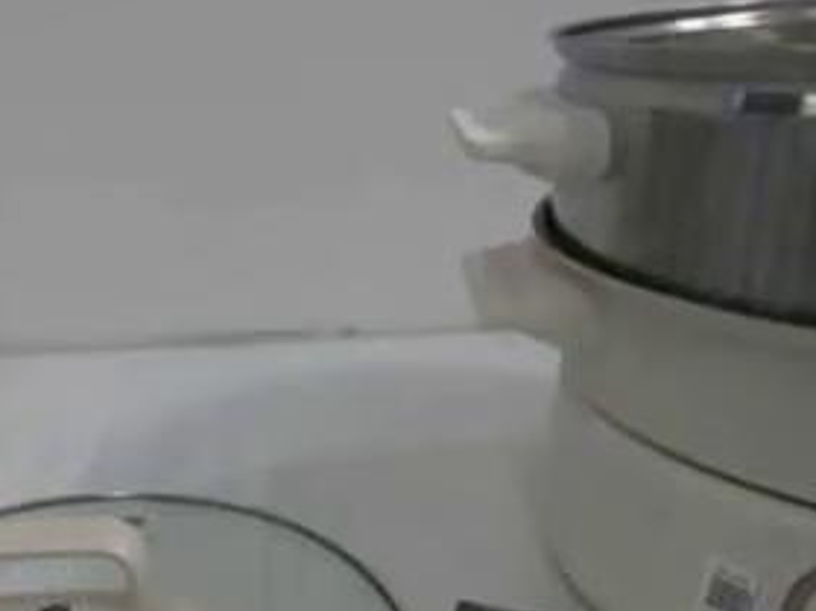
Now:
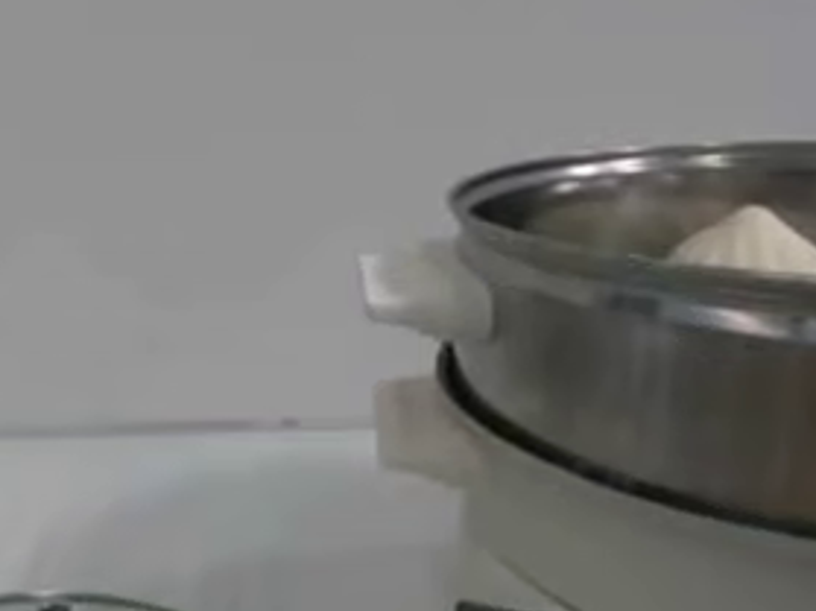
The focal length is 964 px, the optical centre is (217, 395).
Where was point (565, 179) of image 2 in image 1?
[664, 33]
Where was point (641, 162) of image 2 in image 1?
[754, 15]
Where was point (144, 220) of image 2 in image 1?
[196, 120]
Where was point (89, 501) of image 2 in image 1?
[146, 409]
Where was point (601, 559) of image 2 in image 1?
[737, 405]
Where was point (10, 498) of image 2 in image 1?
[64, 408]
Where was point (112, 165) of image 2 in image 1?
[162, 61]
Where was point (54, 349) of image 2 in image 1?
[103, 260]
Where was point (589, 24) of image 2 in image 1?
out of view
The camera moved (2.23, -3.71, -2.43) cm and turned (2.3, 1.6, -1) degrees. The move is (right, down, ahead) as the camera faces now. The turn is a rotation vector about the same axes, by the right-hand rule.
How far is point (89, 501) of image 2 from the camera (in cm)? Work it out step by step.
Same point in image 1: (146, 409)
Lens distortion: small
Without the rotation = (146, 409) rotated by (-2.3, -1.6, 1) degrees = (118, 446)
Parallax in y = 446 − 501 = -55 px
Pixels from centre = 446 − 395 = 51 px
Depth = (focal length × move down − pixels from centre × move ahead) / parallax = (964 × (-3.71) − 51 × (-2.43)) / (-55) = (-3576.44 − (-123.93)) / (-55) = -3452.51 / (-55) = 62.8 cm
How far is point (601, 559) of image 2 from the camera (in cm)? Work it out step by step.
Same point in image 1: (737, 405)
Lens distortion: small
Without the rotation = (737, 405) rotated by (-2.3, -1.6, 1) degrees = (703, 452)
Parallax in y = 452 − 559 = -107 px
Pixels from centre = 452 − 395 = 57 px
Depth = (focal length × move down − pixels from centre × move ahead) / parallax = (964 × (-3.71) − 57 × (-2.43)) / (-107) = (-3576.44 − (-138.51)) / (-107) = -3437.93 / (-107) = 32.1 cm
